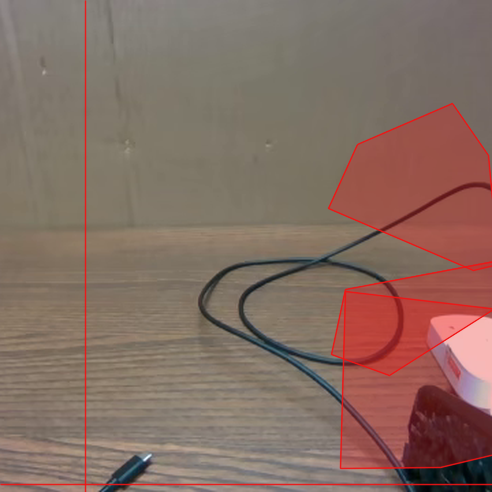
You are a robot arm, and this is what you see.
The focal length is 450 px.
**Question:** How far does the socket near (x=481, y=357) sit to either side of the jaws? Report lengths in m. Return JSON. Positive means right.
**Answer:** {"right_m": 0.183}

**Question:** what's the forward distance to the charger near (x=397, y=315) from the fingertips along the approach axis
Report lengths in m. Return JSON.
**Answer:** {"value_m": 0.282}

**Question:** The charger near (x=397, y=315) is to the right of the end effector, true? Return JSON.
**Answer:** {"value": true}

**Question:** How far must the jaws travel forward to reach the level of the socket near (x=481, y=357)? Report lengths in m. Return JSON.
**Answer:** {"value_m": 0.159}

